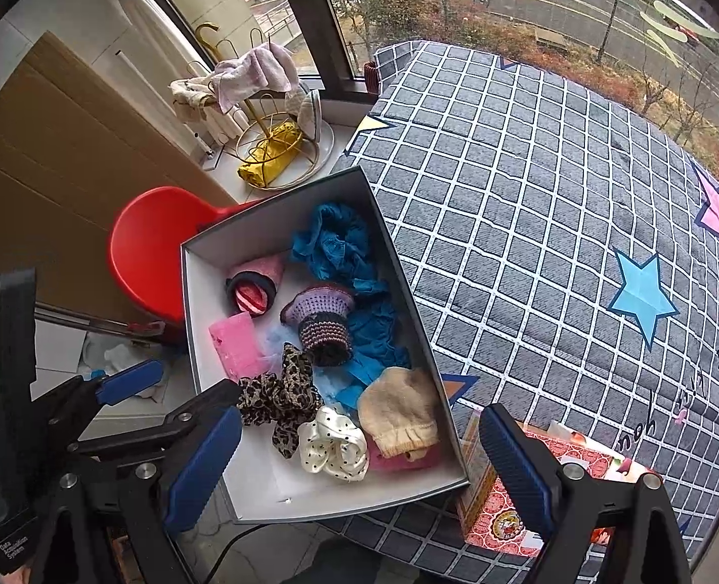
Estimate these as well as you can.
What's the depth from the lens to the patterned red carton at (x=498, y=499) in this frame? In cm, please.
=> 13.4 cm
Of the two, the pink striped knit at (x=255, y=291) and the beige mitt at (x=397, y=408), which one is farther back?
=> the pink striped knit
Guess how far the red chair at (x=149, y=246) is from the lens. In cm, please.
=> 57.6 cm
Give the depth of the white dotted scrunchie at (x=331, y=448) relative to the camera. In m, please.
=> 0.239 m
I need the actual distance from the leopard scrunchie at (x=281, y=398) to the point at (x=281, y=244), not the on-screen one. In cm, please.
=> 17.7 cm
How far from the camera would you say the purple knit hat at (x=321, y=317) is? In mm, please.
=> 271 mm
